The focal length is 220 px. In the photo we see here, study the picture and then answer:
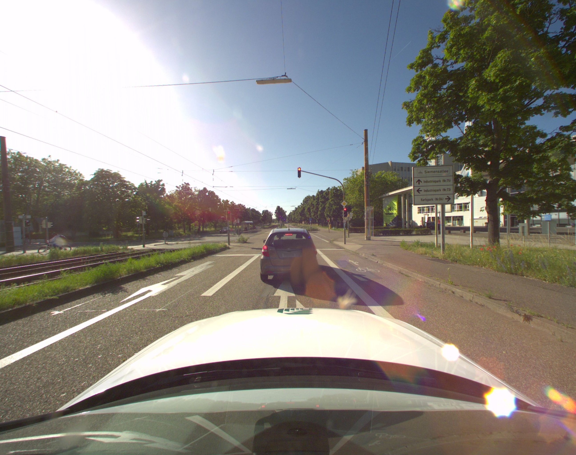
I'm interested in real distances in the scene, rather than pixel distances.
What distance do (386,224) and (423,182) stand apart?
147ft

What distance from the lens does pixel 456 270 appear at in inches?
271

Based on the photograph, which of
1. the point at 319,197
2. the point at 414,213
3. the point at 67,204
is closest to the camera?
the point at 67,204

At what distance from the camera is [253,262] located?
31.1 feet

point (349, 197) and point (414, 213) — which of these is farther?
point (414, 213)

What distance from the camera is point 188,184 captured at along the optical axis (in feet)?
182

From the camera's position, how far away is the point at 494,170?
10123mm

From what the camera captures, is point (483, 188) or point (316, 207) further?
point (316, 207)

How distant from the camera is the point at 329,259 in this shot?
10259 millimetres

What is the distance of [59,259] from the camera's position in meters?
11.7

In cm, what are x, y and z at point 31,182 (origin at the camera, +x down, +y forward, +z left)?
(-776, 3852, 4658)

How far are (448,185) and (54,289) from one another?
14.0m

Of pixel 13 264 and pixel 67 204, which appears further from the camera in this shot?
pixel 67 204

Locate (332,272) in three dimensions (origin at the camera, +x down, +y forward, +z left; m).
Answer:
(1.54, 7.25, -1.35)

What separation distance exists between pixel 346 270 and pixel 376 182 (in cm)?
5244

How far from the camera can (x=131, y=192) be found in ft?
134

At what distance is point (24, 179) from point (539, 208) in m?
66.2

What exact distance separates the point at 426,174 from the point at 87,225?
48.5m

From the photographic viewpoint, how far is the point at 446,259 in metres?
9.23

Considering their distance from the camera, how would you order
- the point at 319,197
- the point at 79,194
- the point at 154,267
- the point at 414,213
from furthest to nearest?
the point at 414,213 → the point at 319,197 → the point at 79,194 → the point at 154,267

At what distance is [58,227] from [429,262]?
5784 cm

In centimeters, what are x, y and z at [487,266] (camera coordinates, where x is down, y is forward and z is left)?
(134, 729, -661)

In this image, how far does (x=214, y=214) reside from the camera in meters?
69.1
